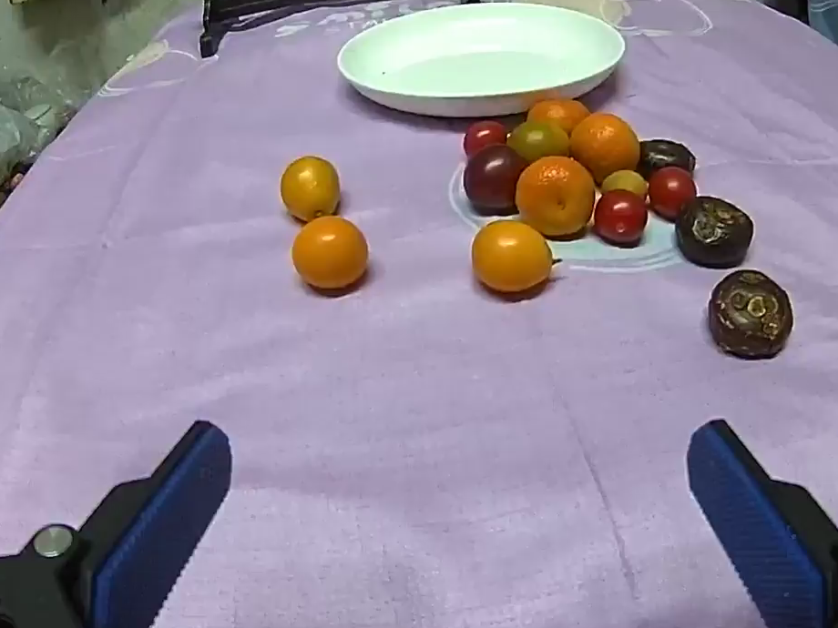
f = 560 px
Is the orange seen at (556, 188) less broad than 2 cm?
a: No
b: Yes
a: No
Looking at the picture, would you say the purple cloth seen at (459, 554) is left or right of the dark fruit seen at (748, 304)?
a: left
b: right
a: left
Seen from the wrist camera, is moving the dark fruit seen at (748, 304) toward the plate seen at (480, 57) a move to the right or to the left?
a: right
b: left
b: left
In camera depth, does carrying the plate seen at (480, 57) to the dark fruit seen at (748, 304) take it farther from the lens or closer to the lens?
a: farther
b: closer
b: closer
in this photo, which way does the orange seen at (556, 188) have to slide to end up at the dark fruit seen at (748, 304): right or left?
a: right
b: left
a: right
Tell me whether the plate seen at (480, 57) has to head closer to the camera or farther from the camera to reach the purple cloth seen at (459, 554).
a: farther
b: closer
b: closer
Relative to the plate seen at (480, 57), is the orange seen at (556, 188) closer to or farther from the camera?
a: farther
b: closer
b: closer
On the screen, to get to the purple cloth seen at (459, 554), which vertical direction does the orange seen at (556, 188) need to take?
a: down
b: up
a: down
